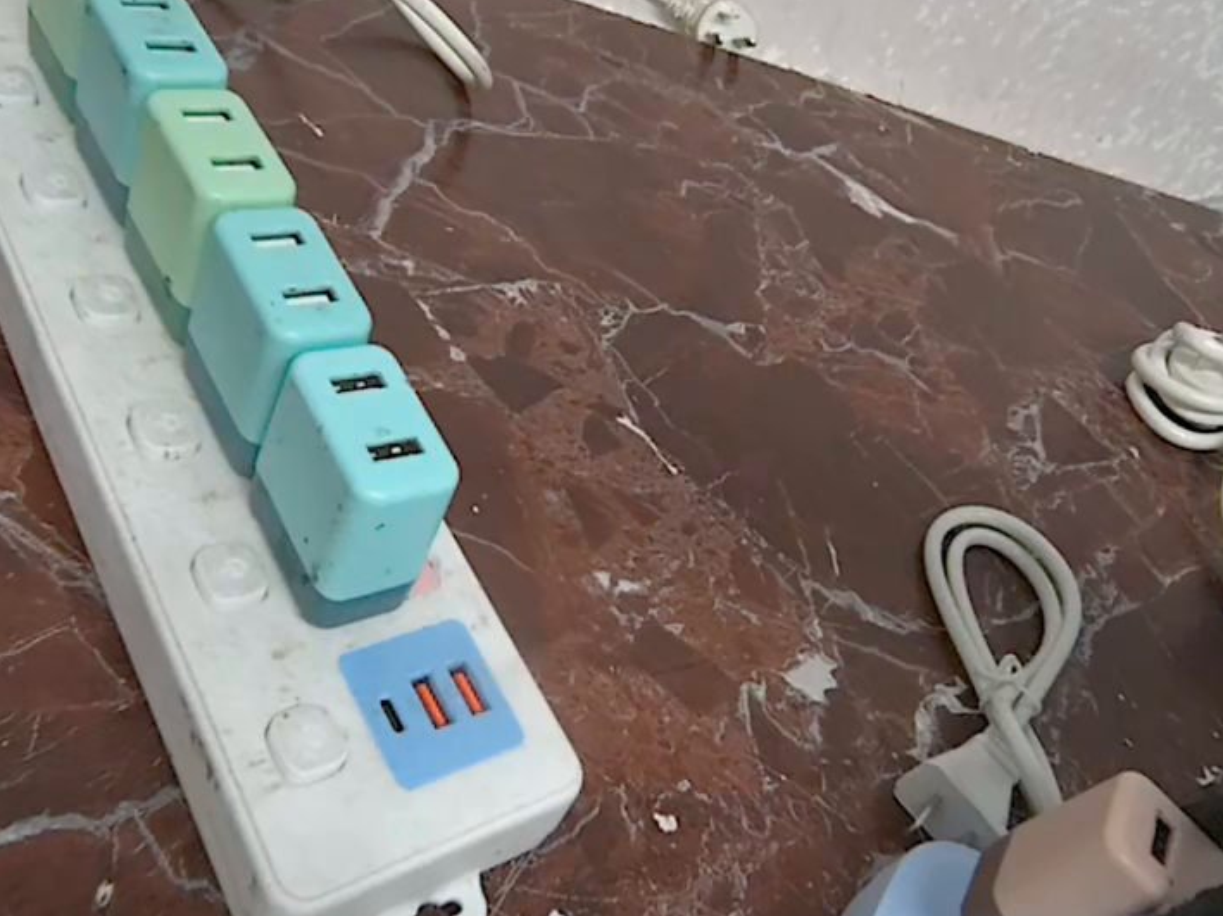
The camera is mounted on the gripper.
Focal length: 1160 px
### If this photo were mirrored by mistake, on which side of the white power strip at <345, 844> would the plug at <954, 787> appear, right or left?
Left.

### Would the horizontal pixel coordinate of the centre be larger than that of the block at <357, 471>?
Yes.

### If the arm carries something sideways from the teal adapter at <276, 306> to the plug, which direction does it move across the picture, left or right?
Right.

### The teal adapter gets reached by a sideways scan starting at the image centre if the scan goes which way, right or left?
Left.

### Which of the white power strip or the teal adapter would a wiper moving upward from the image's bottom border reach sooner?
The white power strip.

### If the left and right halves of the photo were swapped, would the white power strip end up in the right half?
Yes.

